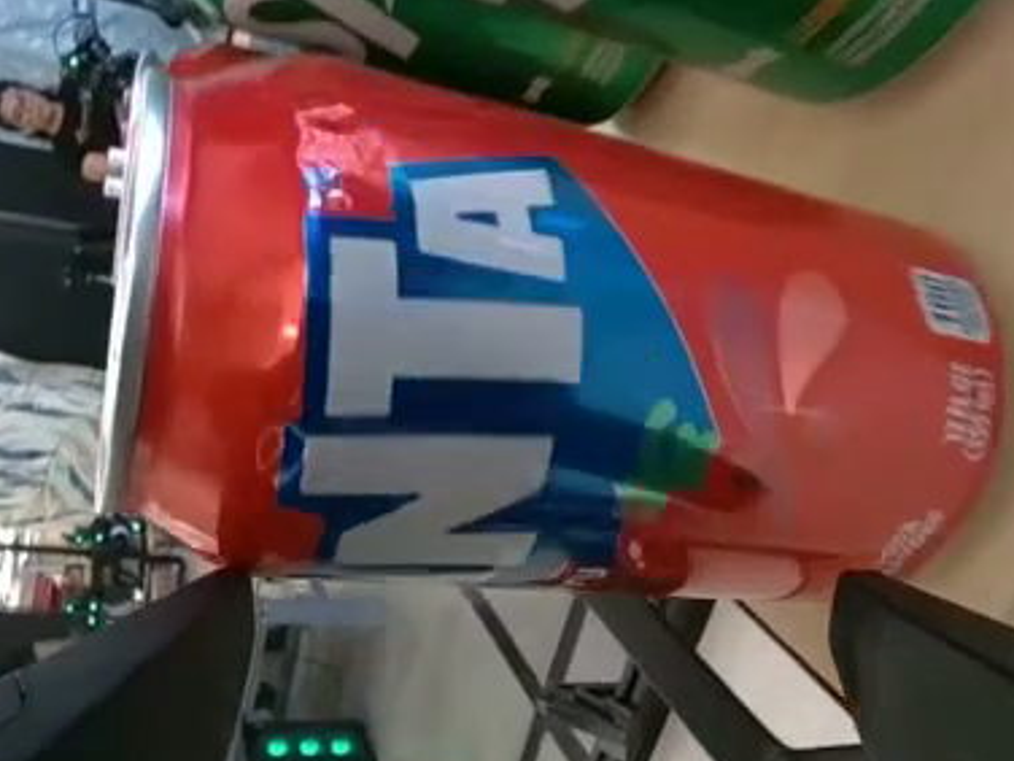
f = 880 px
Input: If you cropped rows off the bottom of the photo one at a time, which of the red Fanta can at (516,354) or the green can at (443,28) would disappear first?
Output: The red Fanta can
Input: If the photo were read like a map with north at the top, which of the green can at (443,28) or the red Fanta can at (516,354) would be further south?
Output: The red Fanta can
